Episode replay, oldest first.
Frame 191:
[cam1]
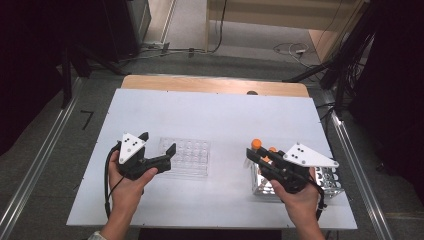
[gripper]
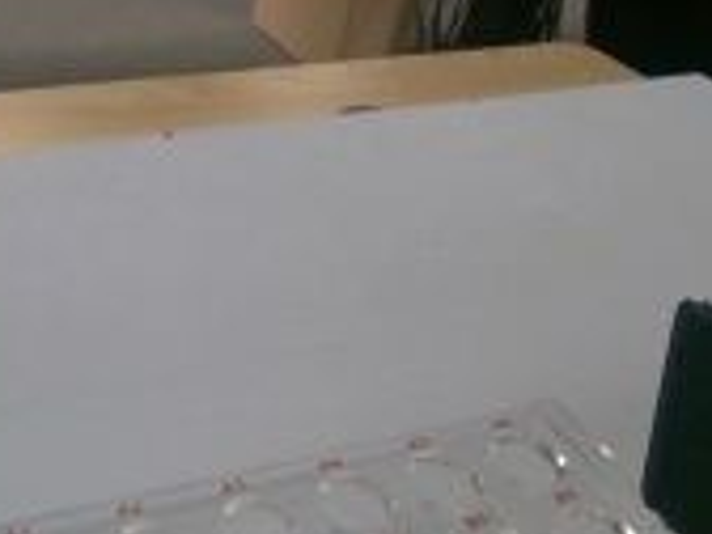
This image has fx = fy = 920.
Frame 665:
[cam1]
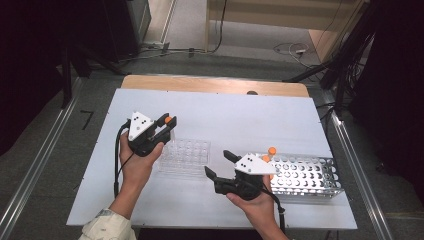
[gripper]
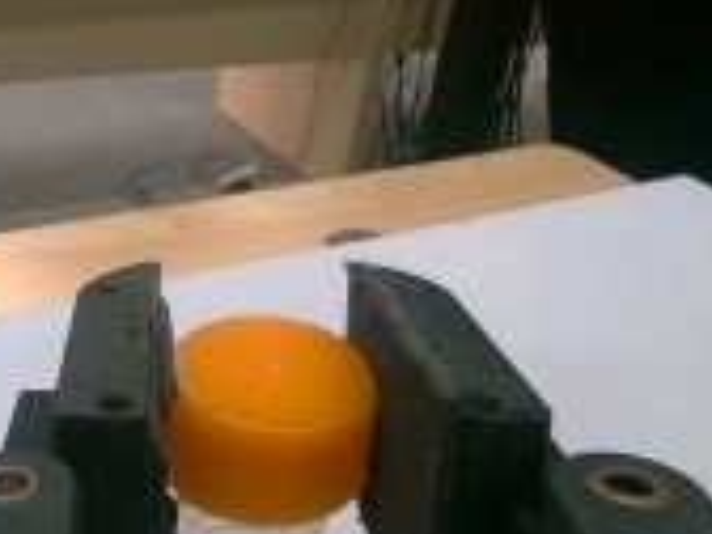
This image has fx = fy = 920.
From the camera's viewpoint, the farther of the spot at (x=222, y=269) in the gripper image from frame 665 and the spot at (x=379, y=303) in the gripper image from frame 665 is the spot at (x=222, y=269) in the gripper image from frame 665.
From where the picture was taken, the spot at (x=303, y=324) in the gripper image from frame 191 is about 36.6cm away.
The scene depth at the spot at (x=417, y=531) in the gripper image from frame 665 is 8.4cm.
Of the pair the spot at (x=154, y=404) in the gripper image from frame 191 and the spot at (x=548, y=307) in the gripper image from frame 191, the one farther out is the spot at (x=548, y=307) in the gripper image from frame 191.
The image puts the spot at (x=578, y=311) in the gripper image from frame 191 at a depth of 41.9cm.
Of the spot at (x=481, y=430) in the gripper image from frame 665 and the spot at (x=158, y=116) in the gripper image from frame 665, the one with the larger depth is the spot at (x=158, y=116) in the gripper image from frame 665.
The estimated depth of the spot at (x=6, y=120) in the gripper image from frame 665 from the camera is 221.5cm.
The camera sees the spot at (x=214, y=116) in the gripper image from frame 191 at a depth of 53.8cm.
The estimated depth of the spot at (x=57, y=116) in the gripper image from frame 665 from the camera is 228.6cm.
